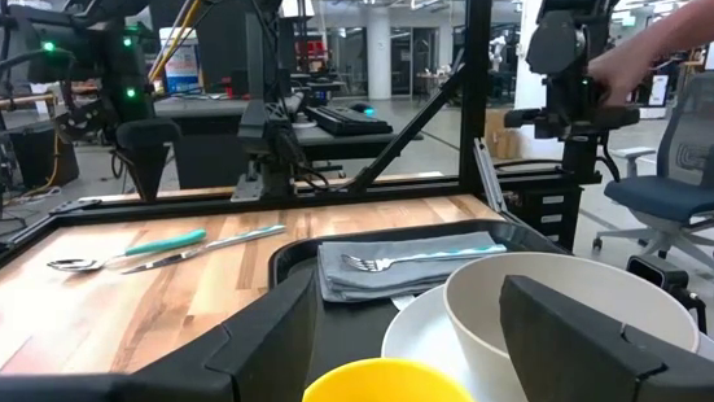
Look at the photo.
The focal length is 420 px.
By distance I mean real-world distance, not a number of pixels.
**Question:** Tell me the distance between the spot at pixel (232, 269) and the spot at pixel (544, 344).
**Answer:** about 51.1 cm

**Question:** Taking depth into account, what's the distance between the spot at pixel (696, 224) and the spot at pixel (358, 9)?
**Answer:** about 389.6 cm

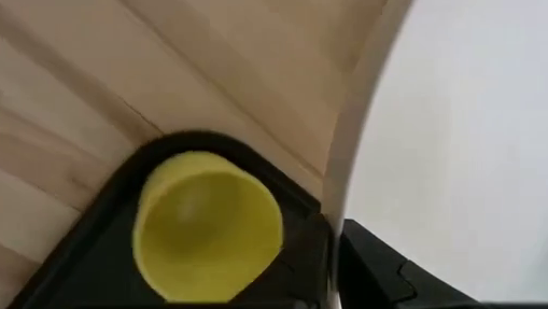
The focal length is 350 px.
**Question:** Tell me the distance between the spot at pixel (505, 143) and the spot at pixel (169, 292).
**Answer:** about 20.7 cm

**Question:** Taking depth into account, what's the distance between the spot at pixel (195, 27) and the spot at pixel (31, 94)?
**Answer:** about 13.2 cm

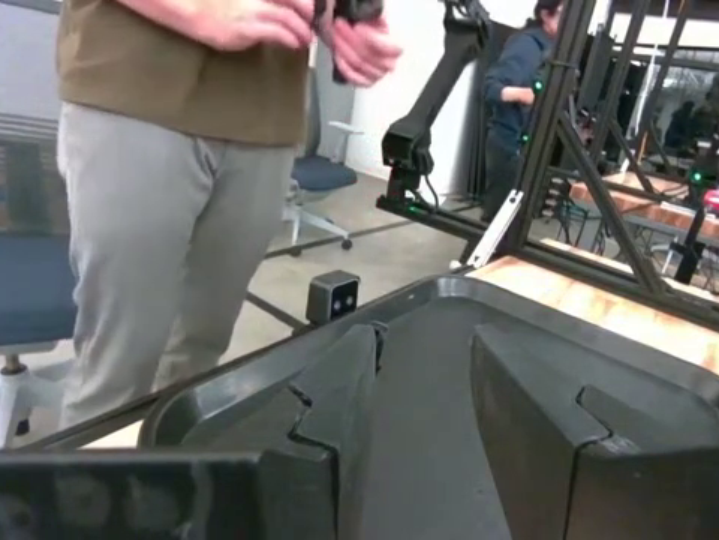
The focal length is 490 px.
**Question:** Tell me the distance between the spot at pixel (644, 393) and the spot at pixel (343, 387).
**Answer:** about 46.6 cm

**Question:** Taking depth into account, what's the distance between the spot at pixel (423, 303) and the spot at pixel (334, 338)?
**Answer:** about 14.7 cm

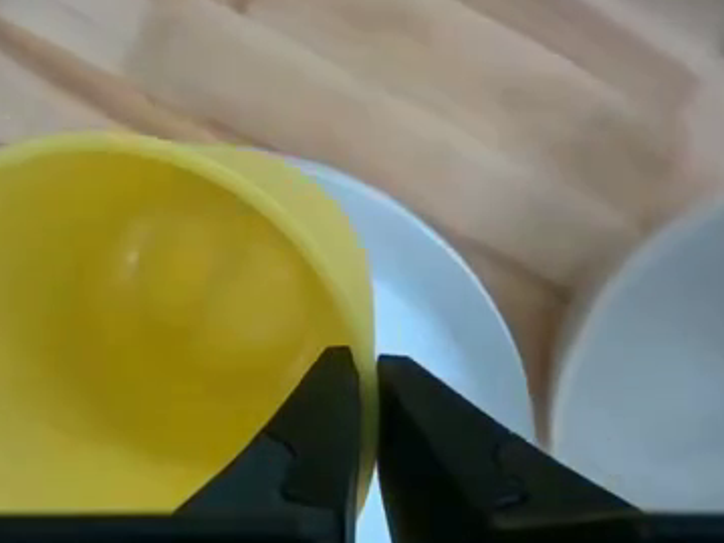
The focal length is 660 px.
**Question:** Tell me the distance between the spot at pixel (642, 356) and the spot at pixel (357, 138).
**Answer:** about 17.9 cm

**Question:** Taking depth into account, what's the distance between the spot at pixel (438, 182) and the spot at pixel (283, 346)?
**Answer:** about 14.1 cm

